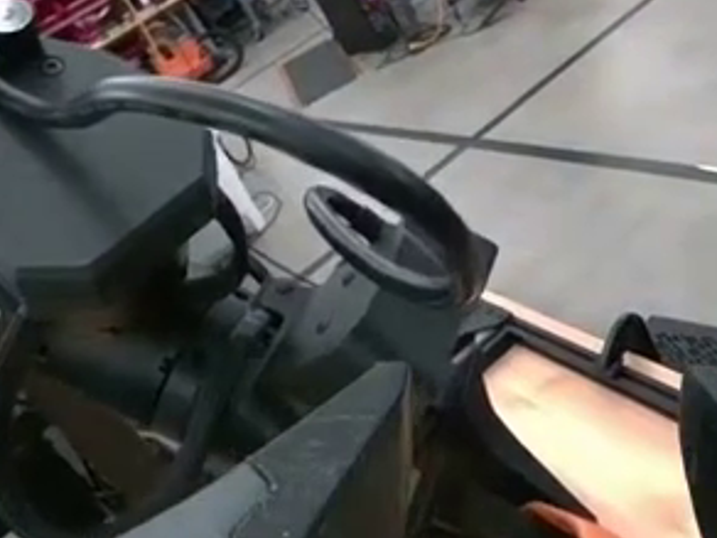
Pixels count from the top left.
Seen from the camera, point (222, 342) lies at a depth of 10.2 inches.
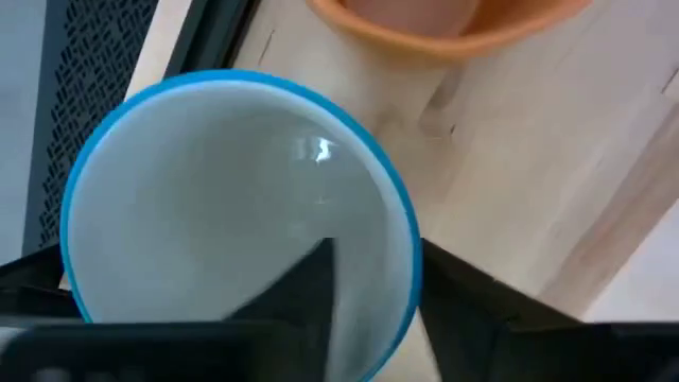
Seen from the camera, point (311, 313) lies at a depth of 2.5 inches.
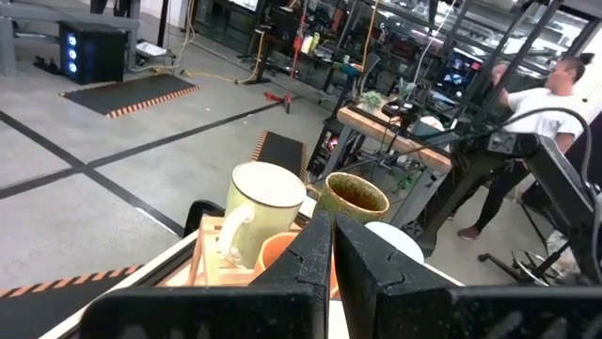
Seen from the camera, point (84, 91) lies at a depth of 113.5 inches.
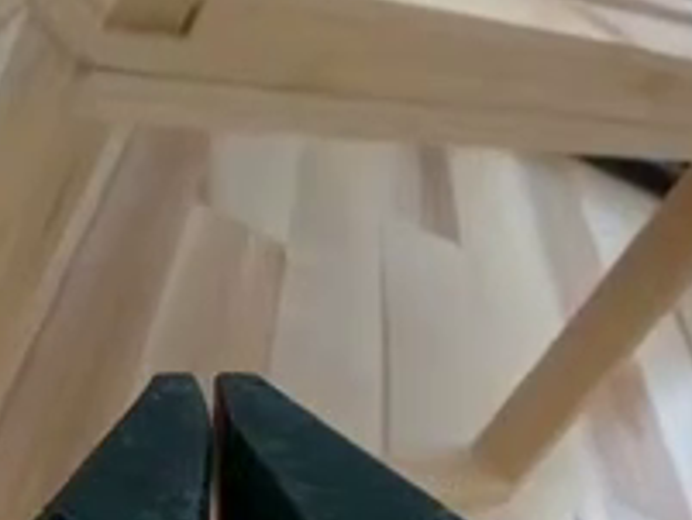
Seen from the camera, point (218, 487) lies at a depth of 3.5 inches.
